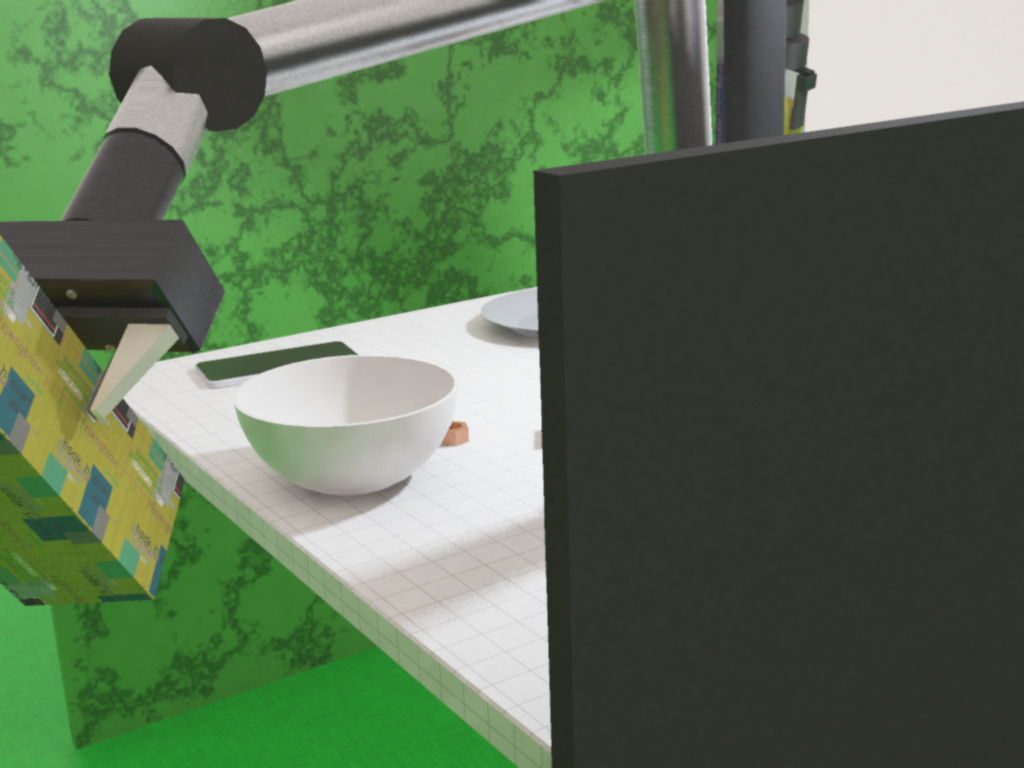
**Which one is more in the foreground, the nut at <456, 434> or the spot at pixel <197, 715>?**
nut at <456, 434>

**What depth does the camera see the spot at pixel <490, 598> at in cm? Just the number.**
84.1

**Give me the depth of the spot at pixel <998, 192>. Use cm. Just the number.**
71.5

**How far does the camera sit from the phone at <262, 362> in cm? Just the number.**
133.0

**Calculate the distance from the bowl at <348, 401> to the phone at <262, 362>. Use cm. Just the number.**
25.4

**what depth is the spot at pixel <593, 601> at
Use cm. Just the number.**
62.1

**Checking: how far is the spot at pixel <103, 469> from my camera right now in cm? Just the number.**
61.0

